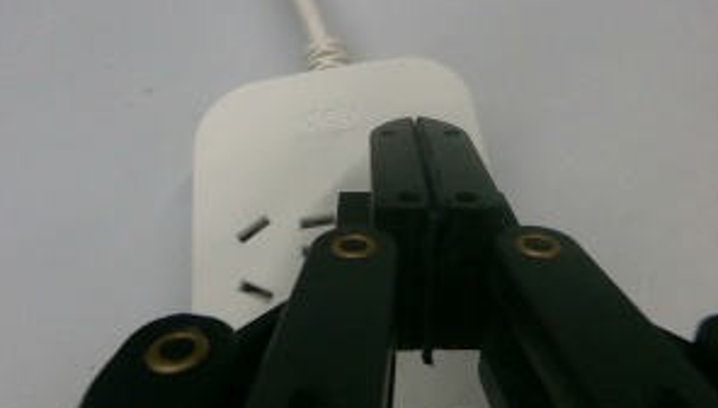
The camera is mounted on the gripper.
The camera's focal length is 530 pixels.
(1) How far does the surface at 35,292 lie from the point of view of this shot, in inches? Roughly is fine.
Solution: Close to 6 in.
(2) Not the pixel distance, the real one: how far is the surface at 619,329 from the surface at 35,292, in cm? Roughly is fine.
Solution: About 16 cm.
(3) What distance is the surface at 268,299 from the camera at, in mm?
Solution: Looks like 114 mm.
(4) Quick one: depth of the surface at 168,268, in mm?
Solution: The camera is 153 mm from the surface at 168,268.
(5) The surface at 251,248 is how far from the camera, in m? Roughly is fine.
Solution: It's roughly 0.12 m from the lens.
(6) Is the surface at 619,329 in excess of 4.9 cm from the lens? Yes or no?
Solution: yes
